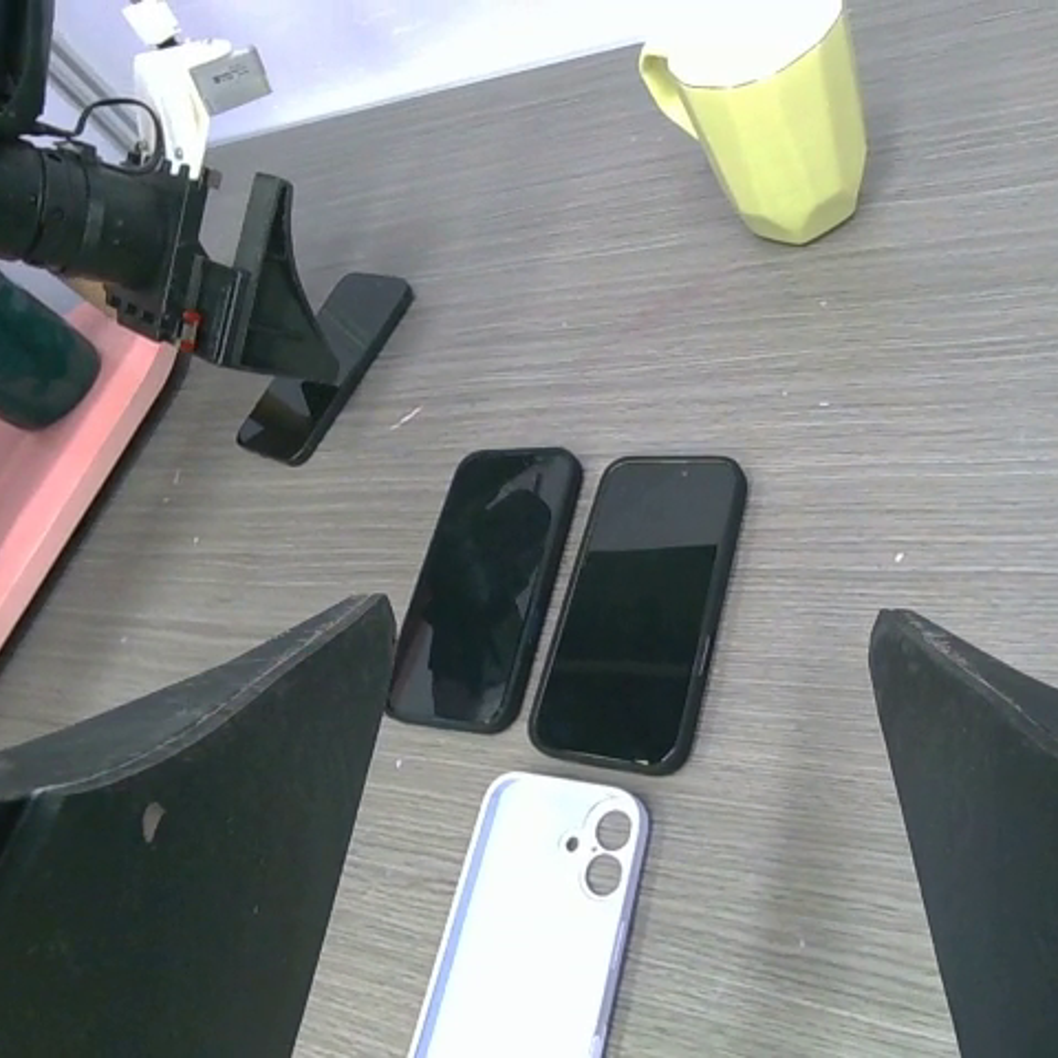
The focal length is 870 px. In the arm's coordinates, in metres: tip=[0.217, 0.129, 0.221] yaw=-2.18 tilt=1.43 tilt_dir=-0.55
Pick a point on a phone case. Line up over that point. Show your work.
Phone case: pixel (523, 981)
Where the gripper would land: (856, 854)
Offset right in the image ≈ -0.135 m
Offset up in the image ≈ -0.039 m
Image right, in the arm's axes = (cos(yaw), sin(yaw)) = (cos(-2.18), sin(-2.18)) = (-0.572, -0.820)
Image up, in the arm's axes = (-sin(yaw), cos(yaw)) = (0.820, -0.572)
Move = offset right * image right + offset up * image up = -0.135 * (-0.572, -0.820) + (-0.039) * (0.820, -0.572) = (0.045, 0.133) m
New position = tip + move = (0.217, 0.129) + (0.045, 0.133) = (0.262, 0.262) m
Distance to move = sqrt(0.045^2 + 0.133^2) = 0.140 m
Lined up already (within 0.02 m)? 0.140 >= 0.02, so no
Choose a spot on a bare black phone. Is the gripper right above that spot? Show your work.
Bare black phone: pixel (631, 651)
Where the gripper would land: (856, 854)
Offset right in the image ≈ -0.085 m
Offset up in the image ≈ 0.089 m
Image right, in the arm's axes = (cos(yaw), sin(yaw)) = (cos(-2.18), sin(-2.18)) = (-0.572, -0.820)
Image up, in the arm's axes = (-sin(yaw), cos(yaw)) = (0.820, -0.572)
Move = offset right * image right + offset up * image up = -0.085 * (-0.572, -0.820) + 0.089 * (0.820, -0.572) = (0.122, 0.019) m
New position = tip + move = (0.217, 0.129) + (0.122, 0.019) = (0.339, 0.148) m
Distance to move = sqrt(0.122^2 + 0.019^2) = 0.123 m
Lined up (within 0.02 m)? 0.123 >= 0.02, so no
